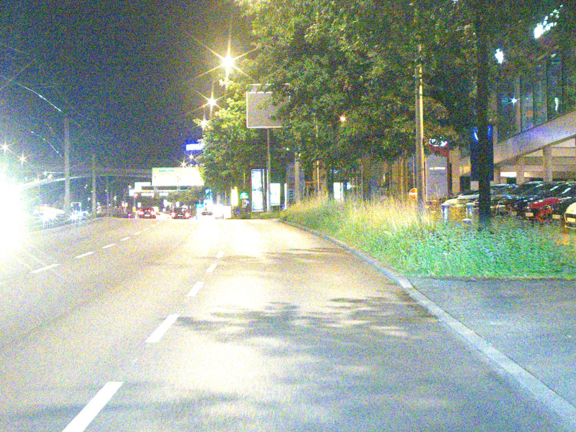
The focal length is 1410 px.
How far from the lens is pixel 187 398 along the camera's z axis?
10462mm

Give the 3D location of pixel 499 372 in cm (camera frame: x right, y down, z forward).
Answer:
(178, 131, 1185)

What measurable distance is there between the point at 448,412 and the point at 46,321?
765cm

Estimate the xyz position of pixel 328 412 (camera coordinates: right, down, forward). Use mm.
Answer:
(283, 1360, 9814)

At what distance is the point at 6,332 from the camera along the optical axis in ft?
49.9

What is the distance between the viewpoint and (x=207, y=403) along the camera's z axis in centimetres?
1019

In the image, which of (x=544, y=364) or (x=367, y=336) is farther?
(x=367, y=336)

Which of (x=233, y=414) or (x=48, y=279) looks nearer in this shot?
(x=233, y=414)

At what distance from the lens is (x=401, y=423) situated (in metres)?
9.29

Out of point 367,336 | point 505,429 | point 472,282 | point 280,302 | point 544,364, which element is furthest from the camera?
point 472,282

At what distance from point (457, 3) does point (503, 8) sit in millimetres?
856

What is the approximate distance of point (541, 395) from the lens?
1045 centimetres

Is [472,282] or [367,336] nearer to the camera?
[367,336]

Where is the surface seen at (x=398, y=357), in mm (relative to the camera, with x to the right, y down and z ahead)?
(1014, 1284, 12902)

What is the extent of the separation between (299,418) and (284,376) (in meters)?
2.00

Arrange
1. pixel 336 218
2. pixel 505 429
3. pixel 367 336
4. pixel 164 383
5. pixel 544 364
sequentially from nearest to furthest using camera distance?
pixel 505 429
pixel 164 383
pixel 544 364
pixel 367 336
pixel 336 218

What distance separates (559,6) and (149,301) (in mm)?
8698

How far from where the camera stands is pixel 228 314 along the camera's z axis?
17302 mm

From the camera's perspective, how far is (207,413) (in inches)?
386

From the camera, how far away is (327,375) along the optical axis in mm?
11728

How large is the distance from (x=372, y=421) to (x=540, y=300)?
868 centimetres

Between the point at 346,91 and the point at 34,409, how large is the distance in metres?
35.8

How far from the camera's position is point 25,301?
1907cm
